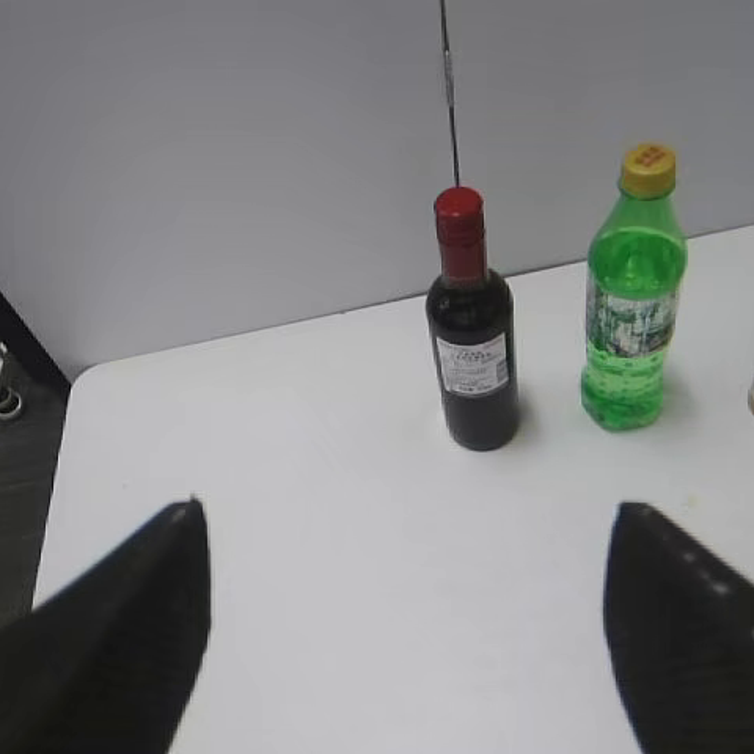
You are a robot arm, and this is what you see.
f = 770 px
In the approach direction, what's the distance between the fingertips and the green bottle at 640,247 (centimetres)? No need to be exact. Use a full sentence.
Along where the gripper points, the separation between its tips and the green bottle at 640,247 is 36 cm.
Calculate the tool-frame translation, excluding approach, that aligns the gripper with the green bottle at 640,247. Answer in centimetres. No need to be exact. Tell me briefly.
You'd move 15 cm right and 4 cm down.
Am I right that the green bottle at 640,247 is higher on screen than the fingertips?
Yes.
